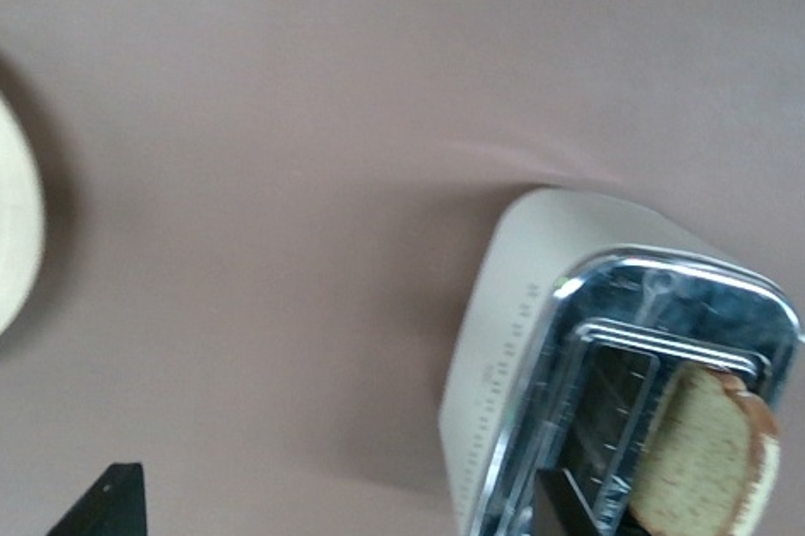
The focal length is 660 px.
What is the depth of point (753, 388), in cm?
37.7
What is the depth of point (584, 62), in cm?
49.0
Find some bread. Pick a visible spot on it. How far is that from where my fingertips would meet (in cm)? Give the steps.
Where the fingertips would meet: pixel (345, 482), depth ≈ 16.4 cm
Bread: pixel (708, 468), depth ≈ 36.2 cm
Ahead = object depth − fingertip depth = 36.2 − 16.4 = 19.8 cm
Right of the fingertips ≈ 18.8 cm
Down from the fingertips ≈ 6.5 cm
Total distance = √(ahead² + right² + down²) = √(19.8² + 18.8² + 6.5²) = 28.1 cm
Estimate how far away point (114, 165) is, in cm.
50.2
